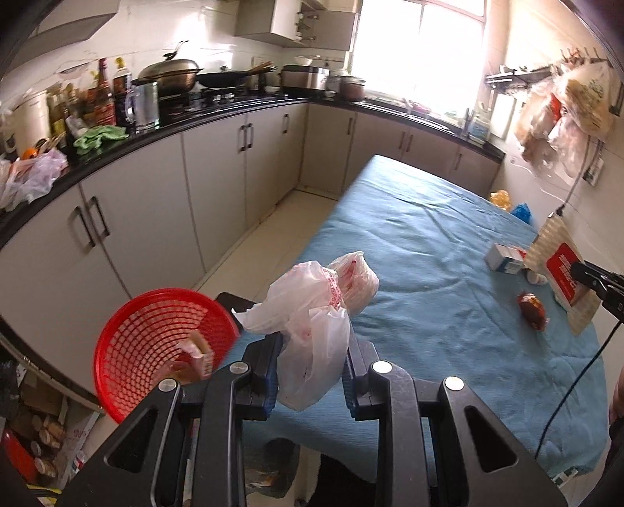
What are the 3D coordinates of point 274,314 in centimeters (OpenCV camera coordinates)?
(-1.5, 2.3, 9.6)

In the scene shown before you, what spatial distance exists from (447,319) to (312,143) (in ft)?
5.59

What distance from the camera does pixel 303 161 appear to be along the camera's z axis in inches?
69.78

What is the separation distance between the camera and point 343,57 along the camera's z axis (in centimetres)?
153.7

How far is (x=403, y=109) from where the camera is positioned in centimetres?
160.3

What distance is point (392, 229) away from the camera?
35.4cm

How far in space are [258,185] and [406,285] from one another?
120.0cm

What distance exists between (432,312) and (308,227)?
1.36m

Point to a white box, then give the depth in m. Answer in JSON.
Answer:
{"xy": [503, 257], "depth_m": 0.301}

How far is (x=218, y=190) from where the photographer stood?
0.98 meters

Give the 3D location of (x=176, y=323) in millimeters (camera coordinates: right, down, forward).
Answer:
(-207, 99, 320)

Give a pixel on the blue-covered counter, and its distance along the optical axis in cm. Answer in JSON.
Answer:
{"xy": [421, 250], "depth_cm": 32.7}

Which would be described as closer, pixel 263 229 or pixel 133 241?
pixel 133 241

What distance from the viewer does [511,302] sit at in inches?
10.66

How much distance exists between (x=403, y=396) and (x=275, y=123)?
4.594ft

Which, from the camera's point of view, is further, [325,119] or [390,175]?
[325,119]

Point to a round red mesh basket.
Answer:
(148, 335)

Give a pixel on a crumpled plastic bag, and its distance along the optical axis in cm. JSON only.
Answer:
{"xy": [316, 332], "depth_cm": 8.5}

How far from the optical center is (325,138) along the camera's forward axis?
1589 millimetres

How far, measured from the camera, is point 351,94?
1591 millimetres

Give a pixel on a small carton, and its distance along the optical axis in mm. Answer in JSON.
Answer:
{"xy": [201, 353], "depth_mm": 311}

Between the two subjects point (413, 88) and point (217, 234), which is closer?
point (217, 234)

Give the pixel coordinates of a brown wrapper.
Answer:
(531, 311)
